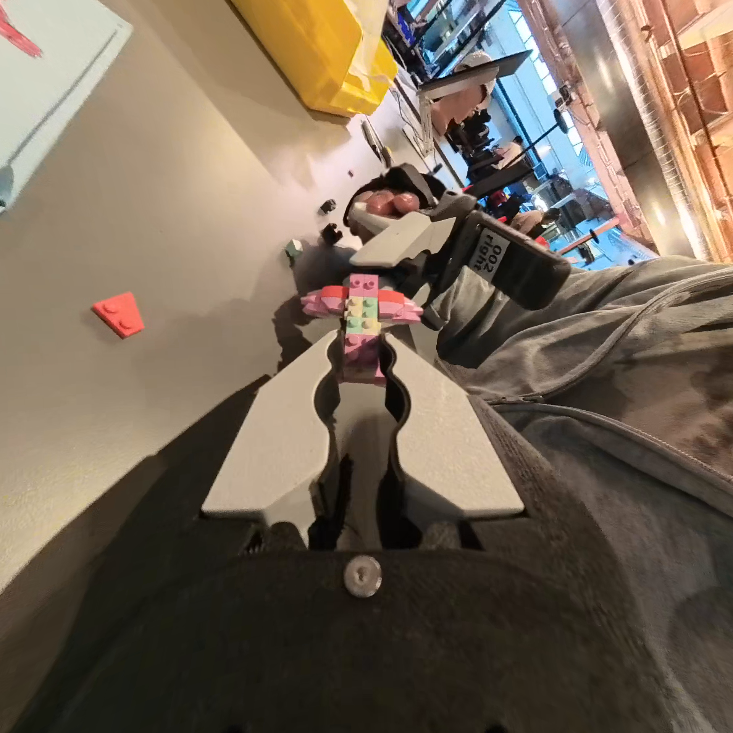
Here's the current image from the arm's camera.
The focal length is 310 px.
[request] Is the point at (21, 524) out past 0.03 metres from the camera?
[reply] yes
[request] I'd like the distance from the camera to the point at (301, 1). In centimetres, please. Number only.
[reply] 34.4
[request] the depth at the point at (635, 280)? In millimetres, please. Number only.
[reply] 298
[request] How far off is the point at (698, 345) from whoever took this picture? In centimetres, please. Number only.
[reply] 22.5
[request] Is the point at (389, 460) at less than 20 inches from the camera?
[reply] yes
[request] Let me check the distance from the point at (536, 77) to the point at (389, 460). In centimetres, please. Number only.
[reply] 722.9
